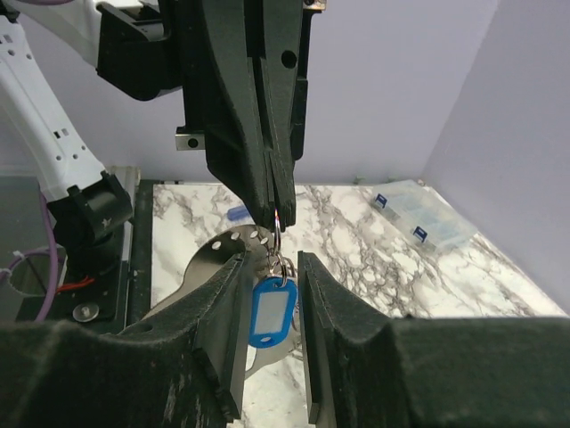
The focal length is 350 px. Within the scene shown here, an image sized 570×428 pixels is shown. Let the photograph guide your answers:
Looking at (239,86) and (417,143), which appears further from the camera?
(417,143)

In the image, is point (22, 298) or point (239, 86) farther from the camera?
point (22, 298)

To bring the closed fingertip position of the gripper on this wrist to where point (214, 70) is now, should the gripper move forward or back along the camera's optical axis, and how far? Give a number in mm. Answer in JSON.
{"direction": "forward", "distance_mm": 26}

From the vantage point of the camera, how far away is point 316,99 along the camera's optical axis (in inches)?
30.04

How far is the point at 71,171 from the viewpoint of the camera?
40.6cm

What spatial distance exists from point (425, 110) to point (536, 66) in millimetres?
238

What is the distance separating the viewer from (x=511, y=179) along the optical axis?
0.736 meters

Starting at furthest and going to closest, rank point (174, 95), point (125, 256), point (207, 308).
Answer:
point (174, 95) > point (125, 256) > point (207, 308)

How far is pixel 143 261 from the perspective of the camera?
21.62 inches

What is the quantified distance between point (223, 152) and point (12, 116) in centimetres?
32.6

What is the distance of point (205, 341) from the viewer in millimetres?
71

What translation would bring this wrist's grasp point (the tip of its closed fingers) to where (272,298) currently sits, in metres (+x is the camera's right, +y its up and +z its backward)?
(-0.001, -0.016, -0.004)

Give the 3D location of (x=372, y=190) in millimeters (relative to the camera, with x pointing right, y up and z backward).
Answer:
(210, 65, -864)

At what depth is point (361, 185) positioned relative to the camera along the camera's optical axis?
0.925 metres

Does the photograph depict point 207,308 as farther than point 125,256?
No

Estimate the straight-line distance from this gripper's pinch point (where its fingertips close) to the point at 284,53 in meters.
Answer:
0.102

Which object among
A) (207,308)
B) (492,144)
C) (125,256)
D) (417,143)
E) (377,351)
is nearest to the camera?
(377,351)

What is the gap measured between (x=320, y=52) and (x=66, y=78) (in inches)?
18.65

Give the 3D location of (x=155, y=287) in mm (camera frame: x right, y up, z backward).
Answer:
(-194, -104, -509)

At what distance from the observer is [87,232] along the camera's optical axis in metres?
0.422

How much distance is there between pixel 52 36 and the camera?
0.564 m

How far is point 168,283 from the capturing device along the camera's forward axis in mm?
519

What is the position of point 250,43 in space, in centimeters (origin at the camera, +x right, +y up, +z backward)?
(-1.8, 8.6, -17.3)

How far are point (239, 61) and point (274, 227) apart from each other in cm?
7.9

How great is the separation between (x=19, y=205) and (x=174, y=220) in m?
0.255

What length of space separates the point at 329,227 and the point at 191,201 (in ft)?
0.925

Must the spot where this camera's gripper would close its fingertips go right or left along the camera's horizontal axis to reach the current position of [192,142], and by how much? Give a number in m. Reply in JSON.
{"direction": "left", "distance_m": 0.052}
